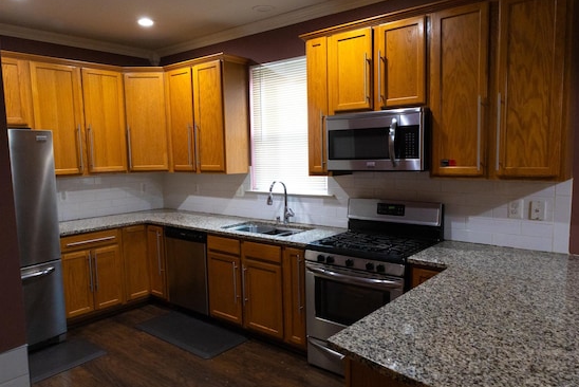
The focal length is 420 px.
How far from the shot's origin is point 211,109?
155 inches

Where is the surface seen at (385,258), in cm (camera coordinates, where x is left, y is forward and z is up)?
(-58, 256, -39)

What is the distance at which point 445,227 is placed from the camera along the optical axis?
9.76ft

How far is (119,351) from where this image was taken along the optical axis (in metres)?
3.31

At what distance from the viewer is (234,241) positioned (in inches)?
136

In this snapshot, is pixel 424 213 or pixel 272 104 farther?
pixel 272 104

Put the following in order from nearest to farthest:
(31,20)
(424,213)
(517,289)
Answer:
(517,289)
(424,213)
(31,20)

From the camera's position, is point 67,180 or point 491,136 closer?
point 491,136

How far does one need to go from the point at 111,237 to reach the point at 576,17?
12.6ft

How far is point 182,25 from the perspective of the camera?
3941mm

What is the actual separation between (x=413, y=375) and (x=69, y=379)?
2680mm

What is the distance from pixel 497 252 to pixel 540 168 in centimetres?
58

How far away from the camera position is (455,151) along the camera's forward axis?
2578mm

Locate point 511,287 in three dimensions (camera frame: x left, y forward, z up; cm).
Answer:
(-101, 193, -43)

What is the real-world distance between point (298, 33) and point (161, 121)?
1.70 metres

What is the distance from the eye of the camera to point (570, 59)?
88.0 inches

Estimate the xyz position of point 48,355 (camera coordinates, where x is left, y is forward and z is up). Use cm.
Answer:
(187, 327, -126)

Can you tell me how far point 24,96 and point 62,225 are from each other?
1179mm

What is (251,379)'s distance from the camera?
9.39 ft

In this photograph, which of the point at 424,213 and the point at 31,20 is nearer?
the point at 424,213

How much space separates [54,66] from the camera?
12.4 feet

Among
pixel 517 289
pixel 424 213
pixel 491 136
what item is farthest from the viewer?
pixel 424 213

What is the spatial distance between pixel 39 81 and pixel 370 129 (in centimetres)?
291
